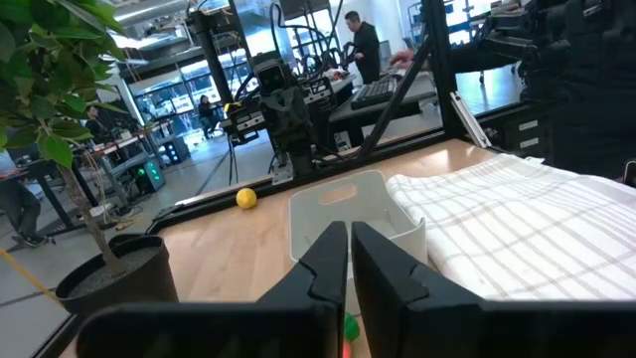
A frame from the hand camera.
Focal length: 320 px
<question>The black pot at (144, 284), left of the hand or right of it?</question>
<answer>Left</answer>
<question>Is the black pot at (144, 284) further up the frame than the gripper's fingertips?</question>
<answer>No</answer>
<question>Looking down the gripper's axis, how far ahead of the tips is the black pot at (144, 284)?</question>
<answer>About 0.199m</answer>
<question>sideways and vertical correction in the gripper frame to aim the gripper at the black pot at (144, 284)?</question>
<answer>Left 0.208m, down 0.175m</answer>
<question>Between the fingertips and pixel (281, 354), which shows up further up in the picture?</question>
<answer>The fingertips</answer>
